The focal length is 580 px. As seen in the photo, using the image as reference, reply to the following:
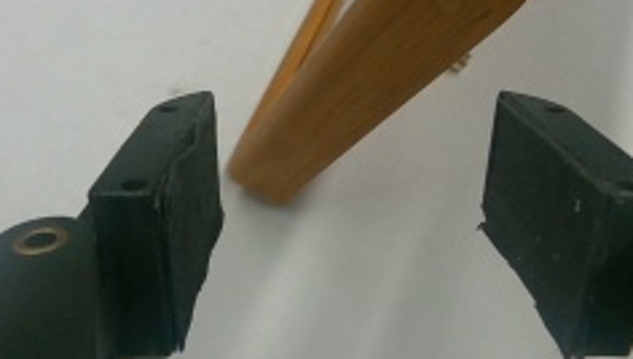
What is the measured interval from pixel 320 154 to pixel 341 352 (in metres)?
0.058

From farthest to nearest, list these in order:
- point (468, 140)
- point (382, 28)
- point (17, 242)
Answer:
1. point (468, 140)
2. point (382, 28)
3. point (17, 242)

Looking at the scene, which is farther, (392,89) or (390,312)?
(390,312)

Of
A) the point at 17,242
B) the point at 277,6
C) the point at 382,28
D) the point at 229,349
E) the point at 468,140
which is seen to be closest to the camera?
the point at 17,242

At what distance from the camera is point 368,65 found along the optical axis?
0.125 metres

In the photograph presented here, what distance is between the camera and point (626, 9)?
251 millimetres

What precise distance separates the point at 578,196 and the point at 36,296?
6.9 centimetres

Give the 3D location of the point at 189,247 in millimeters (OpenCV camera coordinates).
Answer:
(-19, 10, 88)

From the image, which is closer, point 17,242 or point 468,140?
point 17,242

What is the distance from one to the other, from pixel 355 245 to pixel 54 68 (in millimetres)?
135

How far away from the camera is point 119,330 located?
0.270 feet

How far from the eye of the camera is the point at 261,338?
0.172 m

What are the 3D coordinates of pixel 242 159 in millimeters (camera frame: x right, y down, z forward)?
(-23, -6, 184)

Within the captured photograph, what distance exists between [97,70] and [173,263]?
6.50 inches

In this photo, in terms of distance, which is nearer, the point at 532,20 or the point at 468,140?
the point at 468,140

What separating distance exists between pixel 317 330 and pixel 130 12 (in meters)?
0.154

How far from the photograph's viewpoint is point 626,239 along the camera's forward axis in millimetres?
75

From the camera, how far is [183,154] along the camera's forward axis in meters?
0.088

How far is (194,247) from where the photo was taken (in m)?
0.091

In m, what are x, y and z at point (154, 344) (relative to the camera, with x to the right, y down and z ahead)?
(-0.023, 0.024, 0.084)

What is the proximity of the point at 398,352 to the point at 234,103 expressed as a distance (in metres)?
0.106

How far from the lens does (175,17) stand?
9.46 inches

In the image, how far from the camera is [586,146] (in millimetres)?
86
